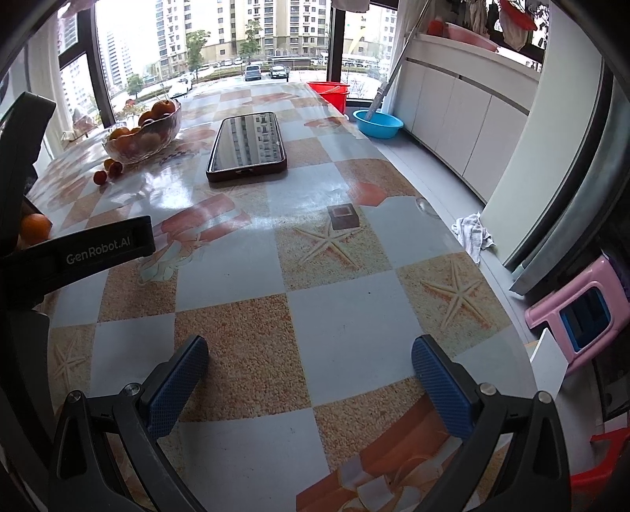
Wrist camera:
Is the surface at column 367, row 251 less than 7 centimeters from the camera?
no

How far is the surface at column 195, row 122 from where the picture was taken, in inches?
Roughly 11.6 inches from the viewpoint.

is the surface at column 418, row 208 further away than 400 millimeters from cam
no

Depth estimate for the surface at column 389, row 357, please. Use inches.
Roughly 4.1 inches.

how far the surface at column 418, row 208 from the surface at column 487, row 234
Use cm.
Straight line: 102.3 centimeters.

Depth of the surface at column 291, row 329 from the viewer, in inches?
Somewhere near 4.5 inches.

